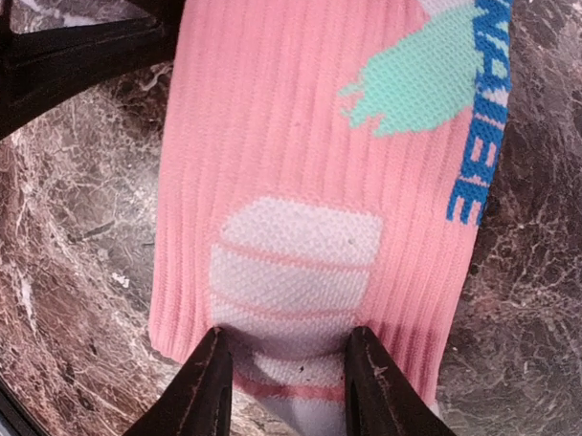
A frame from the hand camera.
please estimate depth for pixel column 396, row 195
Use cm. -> 7.3 centimetres.
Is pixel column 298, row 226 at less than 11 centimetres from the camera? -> yes
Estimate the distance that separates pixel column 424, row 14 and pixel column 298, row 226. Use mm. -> Estimated: 59 millimetres.
